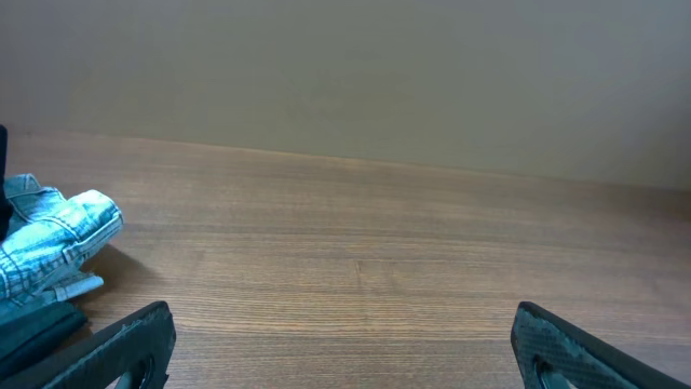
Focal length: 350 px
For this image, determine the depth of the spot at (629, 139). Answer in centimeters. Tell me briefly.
The spot at (629, 139) appears at a camera distance of 67.2 centimeters.
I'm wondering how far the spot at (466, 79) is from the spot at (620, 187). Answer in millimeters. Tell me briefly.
The straight-line distance between the spot at (620, 187) and the spot at (466, 79) is 423 millimeters.
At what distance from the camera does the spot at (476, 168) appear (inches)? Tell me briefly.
The depth of the spot at (476, 168) is 26.4 inches.
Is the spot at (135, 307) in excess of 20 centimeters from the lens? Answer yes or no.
Yes.
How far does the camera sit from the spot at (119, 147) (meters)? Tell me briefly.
In this image, the depth of the spot at (119, 147) is roughly 0.536 meters.
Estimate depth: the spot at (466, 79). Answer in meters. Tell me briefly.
The spot at (466, 79) sits 0.575 meters from the camera.
